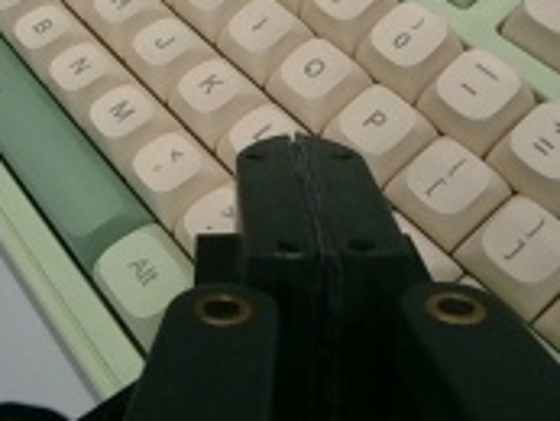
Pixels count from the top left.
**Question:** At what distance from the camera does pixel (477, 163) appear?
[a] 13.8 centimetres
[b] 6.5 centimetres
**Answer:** a

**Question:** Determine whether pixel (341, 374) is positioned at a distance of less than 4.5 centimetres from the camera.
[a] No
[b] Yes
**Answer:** a

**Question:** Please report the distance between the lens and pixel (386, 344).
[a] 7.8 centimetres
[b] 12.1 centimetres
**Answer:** a

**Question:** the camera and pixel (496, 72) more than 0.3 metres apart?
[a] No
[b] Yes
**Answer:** a

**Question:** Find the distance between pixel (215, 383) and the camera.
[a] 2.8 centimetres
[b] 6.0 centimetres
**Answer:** b

